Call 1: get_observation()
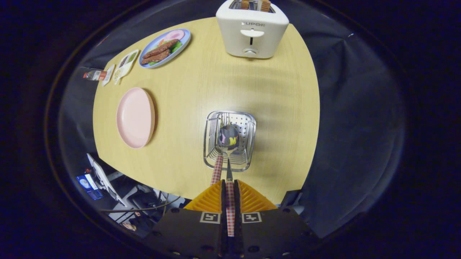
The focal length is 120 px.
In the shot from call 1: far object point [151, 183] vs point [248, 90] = point [151, 183]
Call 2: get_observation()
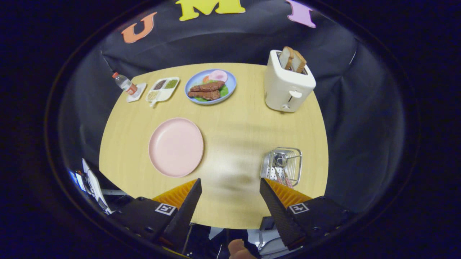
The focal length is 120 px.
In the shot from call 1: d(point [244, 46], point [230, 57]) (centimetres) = 8
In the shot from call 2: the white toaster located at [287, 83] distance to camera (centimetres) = 26
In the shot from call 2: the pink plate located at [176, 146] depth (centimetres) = 35
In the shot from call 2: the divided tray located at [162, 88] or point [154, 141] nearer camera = point [154, 141]
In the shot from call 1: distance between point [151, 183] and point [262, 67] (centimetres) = 59
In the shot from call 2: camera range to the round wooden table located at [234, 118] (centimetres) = 39
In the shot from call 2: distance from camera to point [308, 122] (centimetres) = 38
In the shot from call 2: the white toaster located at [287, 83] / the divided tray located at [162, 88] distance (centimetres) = 50
